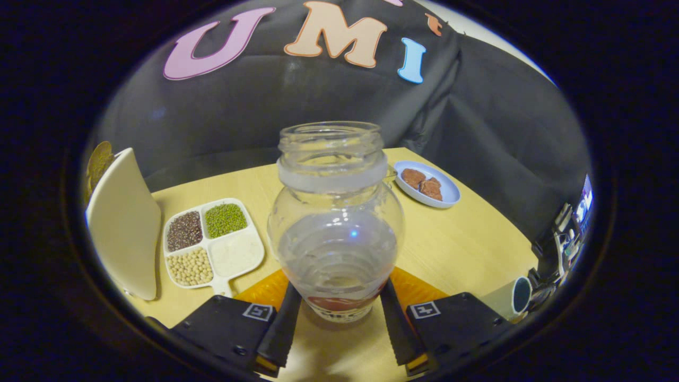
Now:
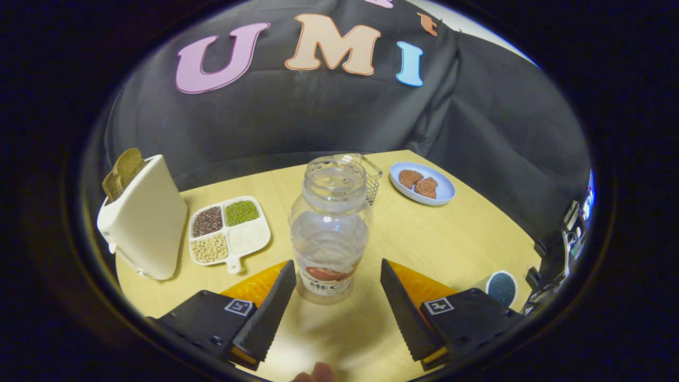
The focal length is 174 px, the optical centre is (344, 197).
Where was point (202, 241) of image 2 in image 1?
[180, 256]
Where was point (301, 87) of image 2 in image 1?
[297, 75]
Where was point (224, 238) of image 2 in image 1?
[206, 254]
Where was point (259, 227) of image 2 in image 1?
[248, 240]
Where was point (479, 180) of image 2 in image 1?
[473, 180]
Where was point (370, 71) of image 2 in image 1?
[372, 64]
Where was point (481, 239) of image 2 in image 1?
[488, 242]
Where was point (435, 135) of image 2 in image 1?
[430, 134]
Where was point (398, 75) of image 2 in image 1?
[399, 70]
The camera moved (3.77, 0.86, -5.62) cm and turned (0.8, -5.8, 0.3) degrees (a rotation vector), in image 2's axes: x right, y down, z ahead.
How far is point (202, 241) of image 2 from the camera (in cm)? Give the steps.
In image 1: (180, 256)
Lens distortion: too large to triangulate
Depth ≈ 20.5 cm
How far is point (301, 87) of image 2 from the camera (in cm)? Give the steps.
In image 1: (297, 75)
Lens distortion: too large to triangulate
Depth ≈ 40.8 cm
